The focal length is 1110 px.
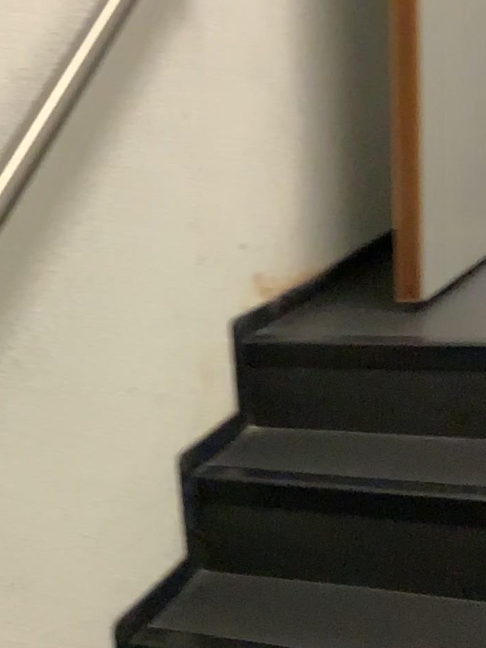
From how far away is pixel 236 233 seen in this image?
2.04 metres

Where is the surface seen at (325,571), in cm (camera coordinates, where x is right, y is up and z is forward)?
(13, -40, 178)

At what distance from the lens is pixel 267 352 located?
79.1 inches

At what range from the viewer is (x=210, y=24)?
1.93m

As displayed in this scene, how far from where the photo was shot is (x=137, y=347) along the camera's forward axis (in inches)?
66.9

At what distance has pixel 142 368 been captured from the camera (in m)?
1.72

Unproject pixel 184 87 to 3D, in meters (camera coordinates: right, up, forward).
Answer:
(-0.10, 0.38, 1.84)

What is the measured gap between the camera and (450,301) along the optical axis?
227 cm

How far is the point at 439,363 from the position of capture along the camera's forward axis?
1924 mm

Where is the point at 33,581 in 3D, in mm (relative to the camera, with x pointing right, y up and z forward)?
(-272, -335, 1414)

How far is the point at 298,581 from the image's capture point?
1.79 meters

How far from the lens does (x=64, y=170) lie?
154cm
